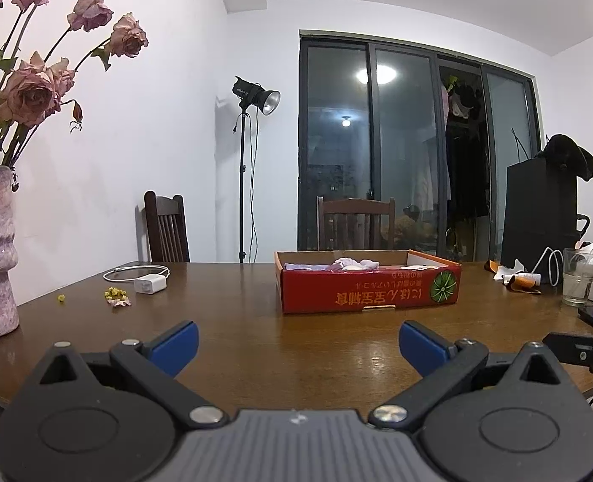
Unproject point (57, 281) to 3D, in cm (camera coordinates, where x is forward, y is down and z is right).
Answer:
(56.7, 8.9, -54.8)

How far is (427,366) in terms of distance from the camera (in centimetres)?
10.7

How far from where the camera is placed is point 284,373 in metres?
0.305

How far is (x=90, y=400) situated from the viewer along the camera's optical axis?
0.053 m

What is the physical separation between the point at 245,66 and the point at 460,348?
249.5 cm

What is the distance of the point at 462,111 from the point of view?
244.4 centimetres

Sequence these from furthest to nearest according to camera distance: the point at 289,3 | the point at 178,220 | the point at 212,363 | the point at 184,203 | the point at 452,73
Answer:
1. the point at 452,73
2. the point at 289,3
3. the point at 184,203
4. the point at 178,220
5. the point at 212,363

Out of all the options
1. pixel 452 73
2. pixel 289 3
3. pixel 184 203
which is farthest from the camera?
pixel 452 73

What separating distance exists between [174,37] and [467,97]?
255.4 cm

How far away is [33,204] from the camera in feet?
1.580

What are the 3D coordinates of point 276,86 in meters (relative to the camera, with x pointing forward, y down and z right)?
(2.156, -1.153, -0.154)

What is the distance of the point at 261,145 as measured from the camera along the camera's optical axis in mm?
2188

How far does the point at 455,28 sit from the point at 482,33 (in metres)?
0.316

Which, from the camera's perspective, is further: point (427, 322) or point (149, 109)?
point (149, 109)

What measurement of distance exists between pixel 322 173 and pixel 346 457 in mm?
2391

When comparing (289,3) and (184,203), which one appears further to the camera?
(289,3)

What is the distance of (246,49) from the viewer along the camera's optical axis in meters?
2.114

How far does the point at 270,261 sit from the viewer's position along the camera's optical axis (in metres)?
2.270

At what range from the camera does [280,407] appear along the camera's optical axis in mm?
243

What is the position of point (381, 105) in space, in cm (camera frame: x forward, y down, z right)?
(230.4, -108.5, 68.1)

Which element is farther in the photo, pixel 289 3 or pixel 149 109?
pixel 289 3

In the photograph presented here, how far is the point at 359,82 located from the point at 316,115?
0.466 m

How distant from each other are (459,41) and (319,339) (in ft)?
9.651
